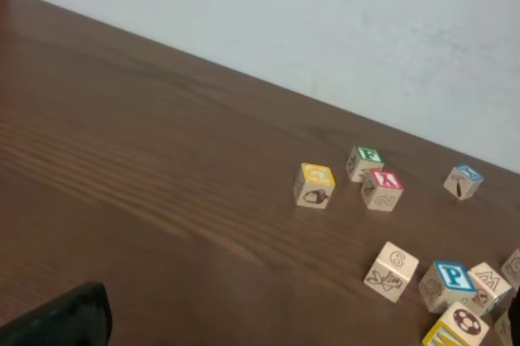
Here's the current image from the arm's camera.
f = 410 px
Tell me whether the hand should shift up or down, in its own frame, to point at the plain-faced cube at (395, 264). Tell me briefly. Move the gripper down.
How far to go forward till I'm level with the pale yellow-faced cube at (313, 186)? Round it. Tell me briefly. 27 cm.
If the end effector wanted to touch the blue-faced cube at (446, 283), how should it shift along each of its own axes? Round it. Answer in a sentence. Move the gripper 11 cm to the right, 16 cm down and 18 cm forward.
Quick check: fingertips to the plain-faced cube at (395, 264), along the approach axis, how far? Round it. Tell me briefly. About 18 cm, forward only.
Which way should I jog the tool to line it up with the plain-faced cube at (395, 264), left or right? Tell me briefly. Right, judging by the image.
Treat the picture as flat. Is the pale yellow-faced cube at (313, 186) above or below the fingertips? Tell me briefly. In the picture, the pale yellow-faced cube at (313, 186) is above the fingertips.
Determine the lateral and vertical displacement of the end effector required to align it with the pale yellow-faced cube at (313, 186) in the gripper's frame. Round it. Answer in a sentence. It's 1 cm to the right and 12 cm down in the gripper's frame.
